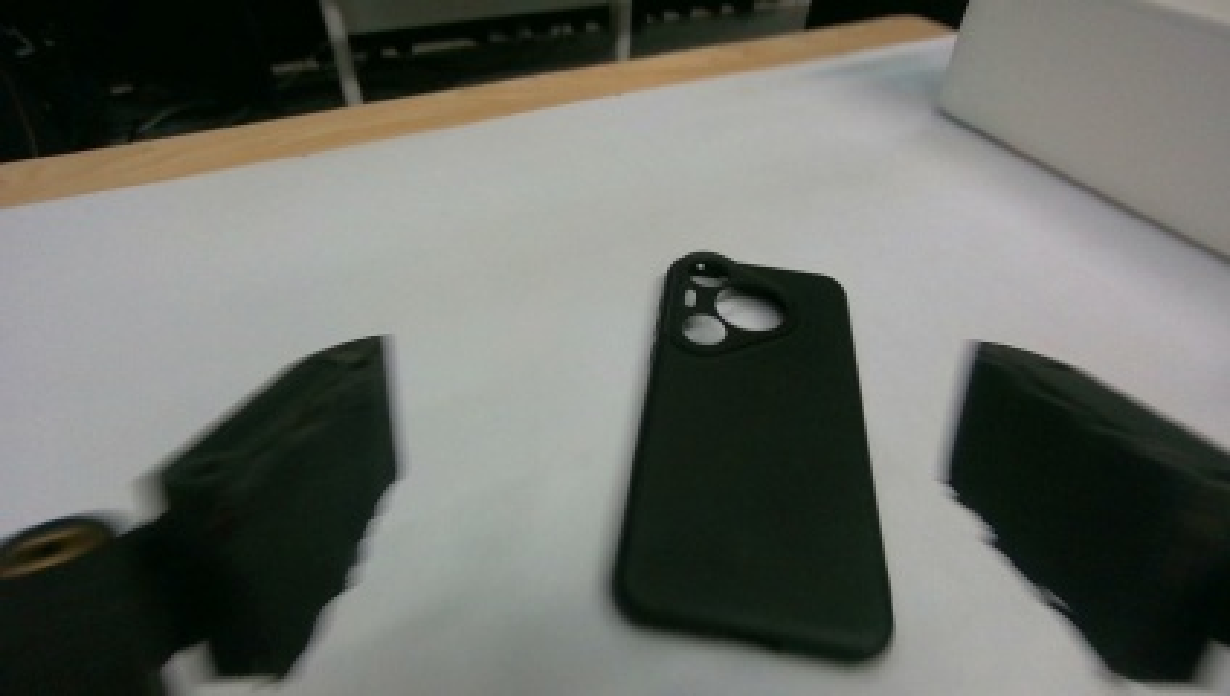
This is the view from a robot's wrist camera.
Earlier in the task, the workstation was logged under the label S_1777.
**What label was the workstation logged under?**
S_1777

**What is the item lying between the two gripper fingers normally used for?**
protecting a phone

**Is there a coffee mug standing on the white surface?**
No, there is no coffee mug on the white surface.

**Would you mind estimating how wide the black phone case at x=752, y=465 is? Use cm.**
7.7

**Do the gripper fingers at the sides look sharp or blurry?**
blurry

